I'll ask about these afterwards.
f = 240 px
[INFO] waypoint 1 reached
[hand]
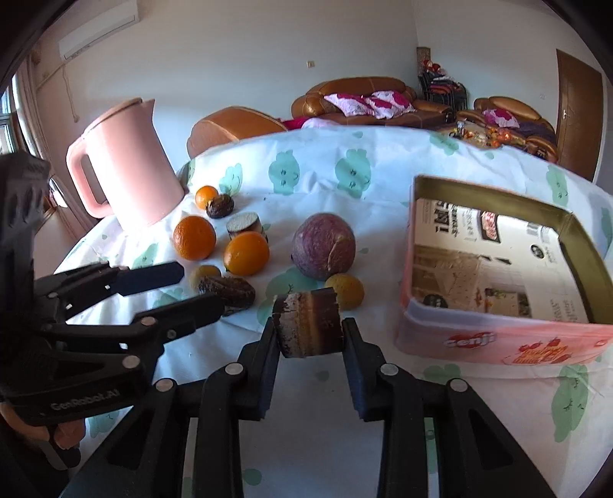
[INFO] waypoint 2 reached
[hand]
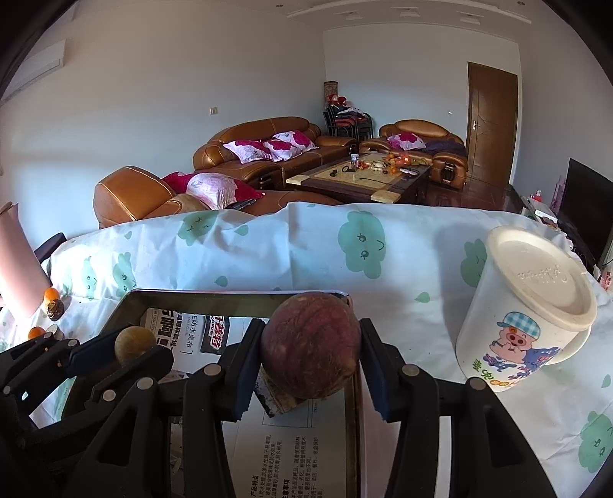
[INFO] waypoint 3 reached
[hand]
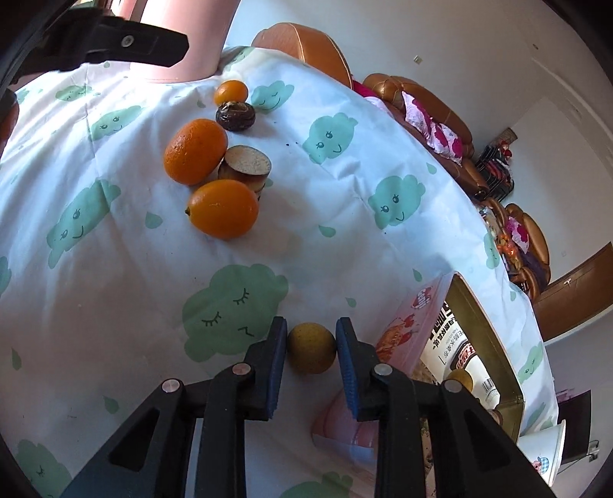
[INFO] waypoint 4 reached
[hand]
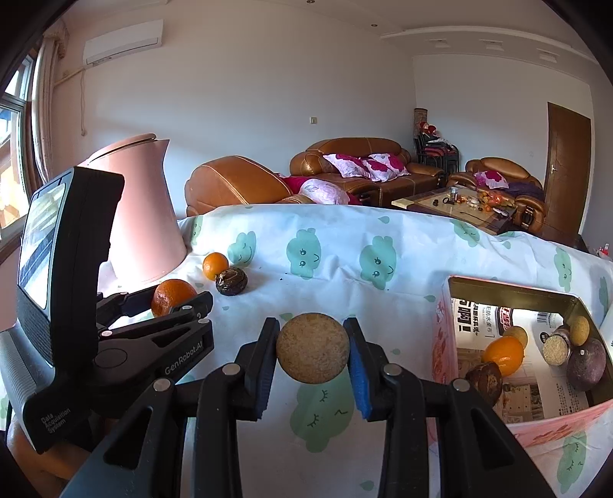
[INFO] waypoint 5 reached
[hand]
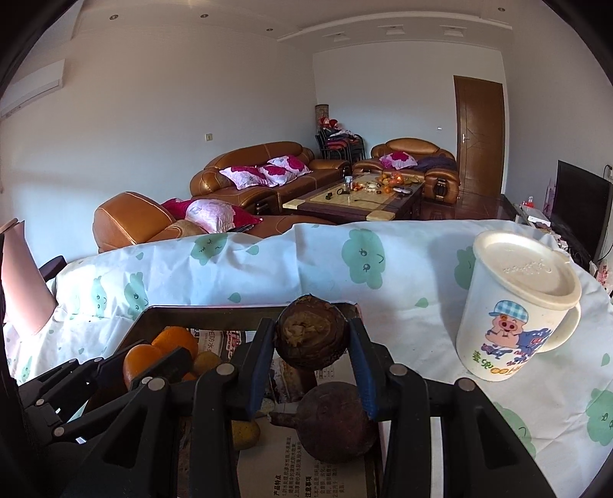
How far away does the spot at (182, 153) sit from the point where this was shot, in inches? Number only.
84.2
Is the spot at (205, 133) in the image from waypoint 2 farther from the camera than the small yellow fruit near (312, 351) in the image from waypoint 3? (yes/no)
Yes
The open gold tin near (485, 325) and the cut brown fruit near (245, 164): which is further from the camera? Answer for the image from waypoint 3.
open gold tin
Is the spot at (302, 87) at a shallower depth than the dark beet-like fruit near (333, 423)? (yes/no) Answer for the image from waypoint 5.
No
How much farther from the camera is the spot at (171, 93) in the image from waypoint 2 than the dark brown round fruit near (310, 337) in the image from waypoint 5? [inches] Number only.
61.2
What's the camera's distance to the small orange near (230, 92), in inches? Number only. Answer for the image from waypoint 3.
7.2
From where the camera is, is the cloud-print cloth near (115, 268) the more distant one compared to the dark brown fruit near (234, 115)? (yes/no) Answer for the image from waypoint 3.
No
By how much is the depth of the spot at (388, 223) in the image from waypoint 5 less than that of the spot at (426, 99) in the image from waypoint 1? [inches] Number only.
99.8
